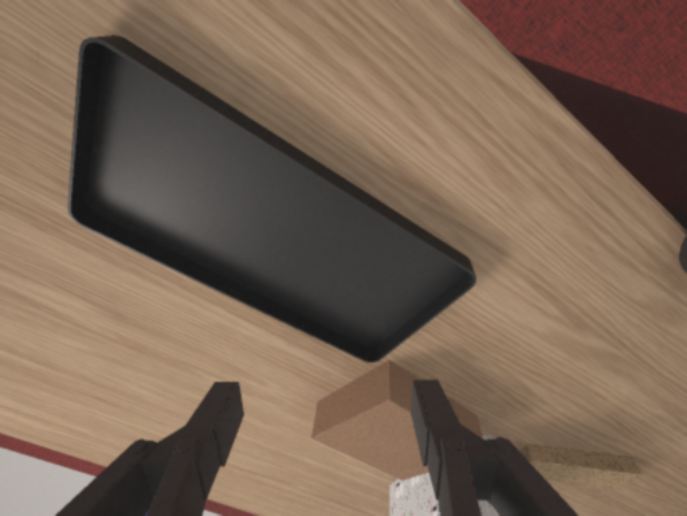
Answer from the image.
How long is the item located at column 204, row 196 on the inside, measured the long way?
Approx. 0.27 metres

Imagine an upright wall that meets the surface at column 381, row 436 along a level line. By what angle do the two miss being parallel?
Approx. 90°

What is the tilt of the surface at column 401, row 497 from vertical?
Approx. 0°

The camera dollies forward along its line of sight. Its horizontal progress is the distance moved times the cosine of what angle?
Approx. 52°

